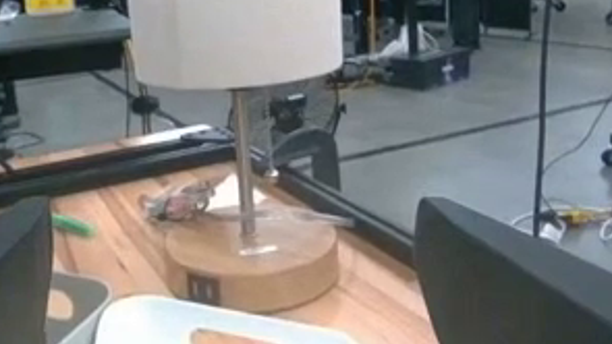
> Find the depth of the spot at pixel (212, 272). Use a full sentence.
The spot at pixel (212, 272) sits 497 millimeters from the camera.
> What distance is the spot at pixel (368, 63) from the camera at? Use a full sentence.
The camera sees the spot at pixel (368, 63) at a depth of 5330 millimeters.
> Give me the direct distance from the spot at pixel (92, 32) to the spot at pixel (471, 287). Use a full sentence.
The spot at pixel (92, 32) and the spot at pixel (471, 287) are 1018 millimeters apart.
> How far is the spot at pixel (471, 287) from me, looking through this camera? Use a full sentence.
In camera coordinates, the spot at pixel (471, 287) has a depth of 98 millimeters.
